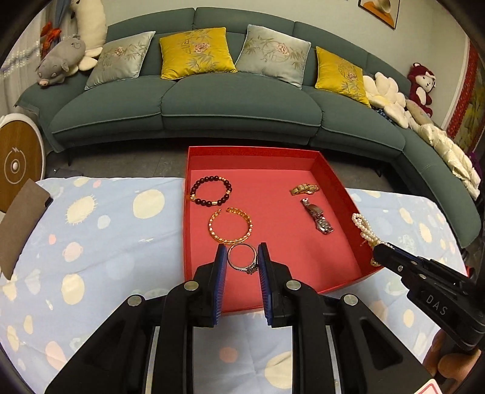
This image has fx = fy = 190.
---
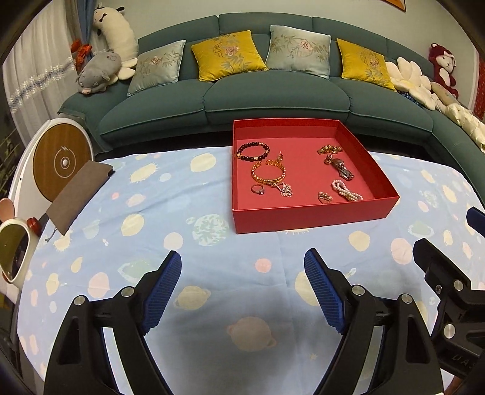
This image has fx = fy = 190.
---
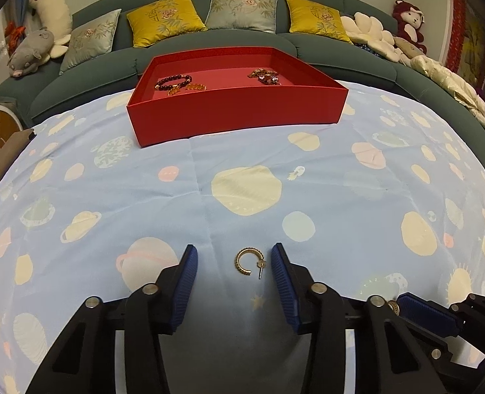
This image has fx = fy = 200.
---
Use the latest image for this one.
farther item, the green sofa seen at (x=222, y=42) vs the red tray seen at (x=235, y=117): green sofa
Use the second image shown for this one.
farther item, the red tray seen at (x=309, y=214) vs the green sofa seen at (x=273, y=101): green sofa
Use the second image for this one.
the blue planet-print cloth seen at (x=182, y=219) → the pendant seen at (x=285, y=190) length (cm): 16.2
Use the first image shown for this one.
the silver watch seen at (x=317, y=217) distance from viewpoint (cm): 27.1
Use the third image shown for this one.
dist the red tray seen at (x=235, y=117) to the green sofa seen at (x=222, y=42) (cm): 77.5
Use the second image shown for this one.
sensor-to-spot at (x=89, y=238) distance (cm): 24.8
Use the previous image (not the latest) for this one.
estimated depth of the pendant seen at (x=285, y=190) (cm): 28.6
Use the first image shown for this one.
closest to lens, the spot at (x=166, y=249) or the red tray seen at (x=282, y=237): spot at (x=166, y=249)
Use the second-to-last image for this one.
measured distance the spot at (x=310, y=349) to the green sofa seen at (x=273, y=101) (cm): 84.7
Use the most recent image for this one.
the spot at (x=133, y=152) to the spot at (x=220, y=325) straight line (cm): 17.8
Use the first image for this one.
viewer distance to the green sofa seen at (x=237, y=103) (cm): 66.8
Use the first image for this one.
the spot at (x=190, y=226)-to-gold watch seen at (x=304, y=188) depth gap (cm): 6.5
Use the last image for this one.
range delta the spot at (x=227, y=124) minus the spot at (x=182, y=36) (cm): -55.3
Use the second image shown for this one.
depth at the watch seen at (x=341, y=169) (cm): 30.5
